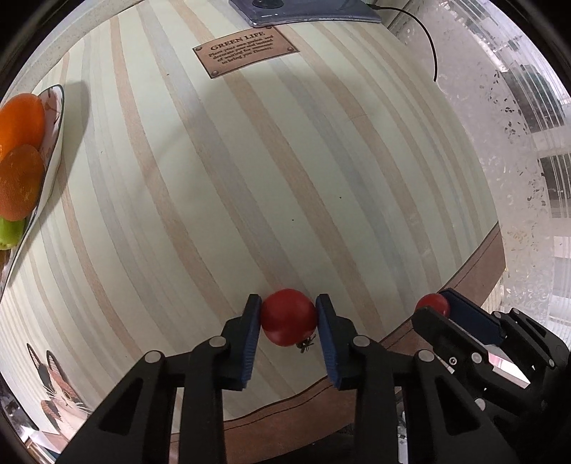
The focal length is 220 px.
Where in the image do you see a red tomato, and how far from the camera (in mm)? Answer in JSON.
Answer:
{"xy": [288, 315], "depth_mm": 103}

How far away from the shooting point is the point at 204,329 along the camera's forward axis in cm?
11.8

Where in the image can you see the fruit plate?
[53,142]

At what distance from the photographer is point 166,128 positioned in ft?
0.361

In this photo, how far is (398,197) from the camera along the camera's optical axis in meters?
0.136

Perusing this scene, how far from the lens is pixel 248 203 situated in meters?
0.120

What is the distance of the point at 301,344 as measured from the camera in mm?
123

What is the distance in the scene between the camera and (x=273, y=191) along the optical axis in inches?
4.81

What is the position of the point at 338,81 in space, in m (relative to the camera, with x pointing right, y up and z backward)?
(0.037, 0.120, -0.127)

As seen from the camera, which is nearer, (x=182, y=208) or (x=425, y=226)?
(x=182, y=208)

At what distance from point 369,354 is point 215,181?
11.4 cm

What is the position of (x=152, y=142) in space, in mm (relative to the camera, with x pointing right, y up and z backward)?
(-86, 63, -109)

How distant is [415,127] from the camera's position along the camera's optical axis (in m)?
0.139

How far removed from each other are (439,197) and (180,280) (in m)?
0.196

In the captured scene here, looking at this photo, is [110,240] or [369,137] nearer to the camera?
[110,240]

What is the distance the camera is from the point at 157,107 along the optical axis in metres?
0.108

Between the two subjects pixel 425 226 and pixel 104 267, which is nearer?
pixel 104 267

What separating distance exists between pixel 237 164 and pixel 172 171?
0.039m

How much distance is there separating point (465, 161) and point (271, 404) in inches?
10.73
